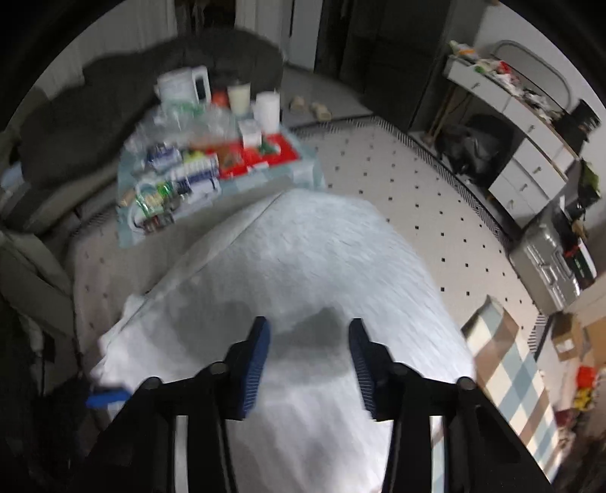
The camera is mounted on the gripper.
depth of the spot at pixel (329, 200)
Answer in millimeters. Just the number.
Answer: 211
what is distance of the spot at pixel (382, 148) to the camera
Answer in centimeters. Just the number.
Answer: 120.5
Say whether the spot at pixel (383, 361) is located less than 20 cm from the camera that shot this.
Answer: yes
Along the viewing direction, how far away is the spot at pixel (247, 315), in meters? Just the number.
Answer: 0.148
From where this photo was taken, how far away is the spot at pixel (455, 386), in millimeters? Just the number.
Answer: 61
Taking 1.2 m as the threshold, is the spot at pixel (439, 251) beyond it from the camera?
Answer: no
